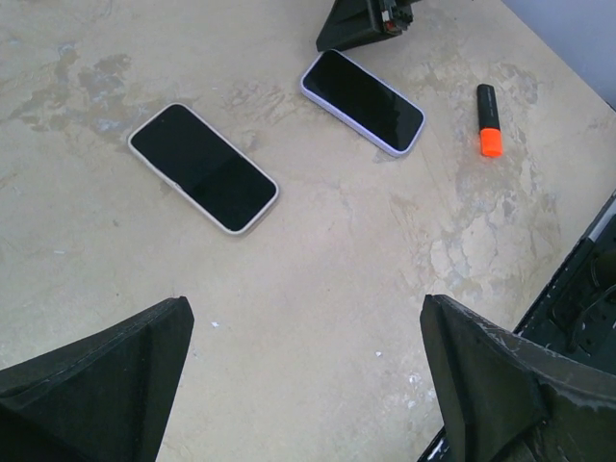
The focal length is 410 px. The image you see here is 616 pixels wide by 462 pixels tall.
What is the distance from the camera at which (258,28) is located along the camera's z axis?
511 mm

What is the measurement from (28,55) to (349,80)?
0.345 meters

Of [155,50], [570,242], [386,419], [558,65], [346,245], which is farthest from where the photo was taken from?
[558,65]

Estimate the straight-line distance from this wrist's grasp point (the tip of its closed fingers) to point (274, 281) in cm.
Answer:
27.3

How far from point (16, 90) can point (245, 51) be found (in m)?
0.240

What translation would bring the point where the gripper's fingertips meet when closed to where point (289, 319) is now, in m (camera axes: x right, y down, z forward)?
(-0.018, 0.060, 0.261)

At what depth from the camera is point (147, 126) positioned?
430 millimetres

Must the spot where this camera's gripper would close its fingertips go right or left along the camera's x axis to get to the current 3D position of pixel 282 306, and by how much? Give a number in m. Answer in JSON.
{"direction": "left", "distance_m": 0.025}

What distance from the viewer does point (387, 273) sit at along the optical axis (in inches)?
17.49

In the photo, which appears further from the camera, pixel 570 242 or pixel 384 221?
pixel 570 242

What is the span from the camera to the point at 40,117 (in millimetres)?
425

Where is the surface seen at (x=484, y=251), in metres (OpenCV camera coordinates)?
(0.209, 0.024, 0.476)

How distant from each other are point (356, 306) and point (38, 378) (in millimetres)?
367

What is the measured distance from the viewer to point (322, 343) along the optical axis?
408mm

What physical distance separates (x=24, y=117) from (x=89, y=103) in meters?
0.060

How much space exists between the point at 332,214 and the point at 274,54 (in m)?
0.212

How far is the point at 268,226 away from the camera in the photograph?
434mm

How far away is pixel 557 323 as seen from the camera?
457 mm

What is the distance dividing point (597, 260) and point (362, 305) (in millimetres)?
298

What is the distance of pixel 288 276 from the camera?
1.386ft

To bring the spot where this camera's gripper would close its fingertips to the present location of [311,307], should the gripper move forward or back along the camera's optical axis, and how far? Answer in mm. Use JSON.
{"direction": "forward", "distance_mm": 269}

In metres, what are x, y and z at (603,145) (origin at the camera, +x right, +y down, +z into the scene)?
(0.424, -0.122, 0.568)

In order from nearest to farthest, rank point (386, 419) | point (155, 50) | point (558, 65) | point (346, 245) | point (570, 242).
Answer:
point (386, 419) < point (346, 245) < point (155, 50) < point (570, 242) < point (558, 65)

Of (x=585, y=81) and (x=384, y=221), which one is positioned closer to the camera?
(x=384, y=221)

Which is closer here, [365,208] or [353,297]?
[353,297]

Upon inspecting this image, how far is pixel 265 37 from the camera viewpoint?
1.669 ft

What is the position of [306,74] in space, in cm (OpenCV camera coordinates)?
(-0.1, -18.4, 48.9)
